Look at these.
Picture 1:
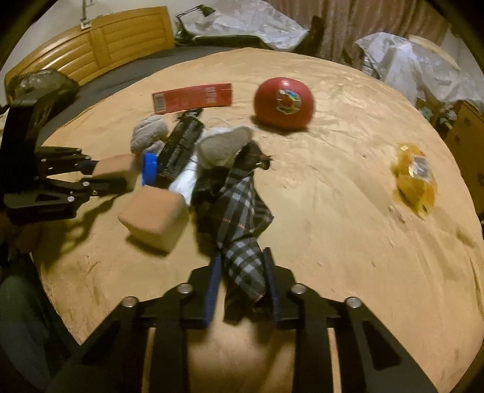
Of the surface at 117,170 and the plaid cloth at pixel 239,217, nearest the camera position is the plaid cloth at pixel 239,217.
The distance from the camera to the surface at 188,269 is 12.2 centimeters.
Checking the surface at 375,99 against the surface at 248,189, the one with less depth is the surface at 248,189.
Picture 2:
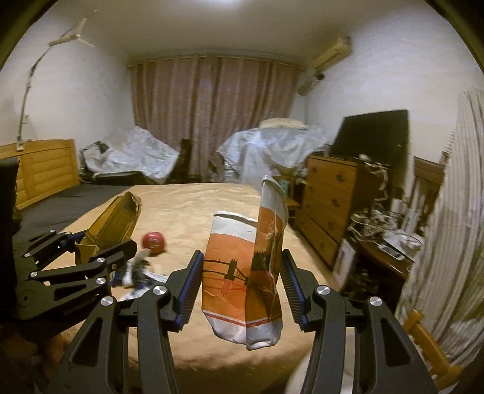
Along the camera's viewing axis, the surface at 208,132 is 243.7 centimeters out.
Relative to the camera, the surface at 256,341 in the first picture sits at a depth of 9.3 centimeters.
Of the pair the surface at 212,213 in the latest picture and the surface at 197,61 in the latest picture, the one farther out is the surface at 197,61 in the latest picture.
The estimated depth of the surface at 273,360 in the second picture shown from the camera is 24.0 centimeters.
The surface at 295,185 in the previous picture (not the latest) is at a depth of 16.2 centimeters.
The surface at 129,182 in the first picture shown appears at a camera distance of 16.2 centimeters.
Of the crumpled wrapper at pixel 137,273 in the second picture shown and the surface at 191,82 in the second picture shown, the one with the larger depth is the surface at 191,82 in the second picture shown.
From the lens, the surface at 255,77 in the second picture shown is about 233.6 centimeters away.
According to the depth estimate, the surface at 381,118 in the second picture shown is 111.6 centimeters from the camera.
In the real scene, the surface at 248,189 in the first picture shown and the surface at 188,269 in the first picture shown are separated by 7.0 centimeters, point to point.
